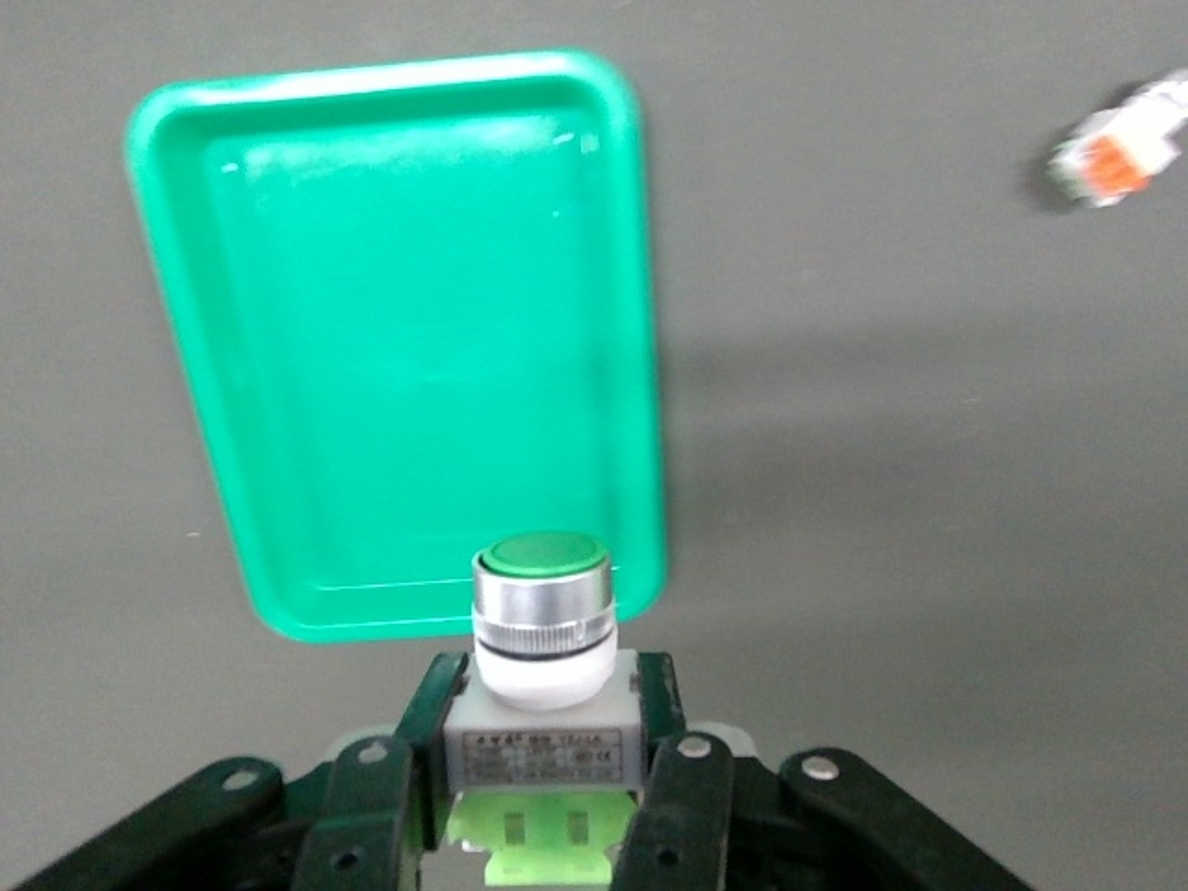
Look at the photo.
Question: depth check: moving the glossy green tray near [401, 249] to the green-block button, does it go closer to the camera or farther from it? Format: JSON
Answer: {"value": "closer"}

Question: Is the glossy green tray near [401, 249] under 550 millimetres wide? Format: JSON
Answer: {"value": true}

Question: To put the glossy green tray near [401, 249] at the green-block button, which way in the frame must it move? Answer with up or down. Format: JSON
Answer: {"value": "down"}

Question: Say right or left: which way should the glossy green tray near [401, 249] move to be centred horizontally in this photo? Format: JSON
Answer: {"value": "right"}

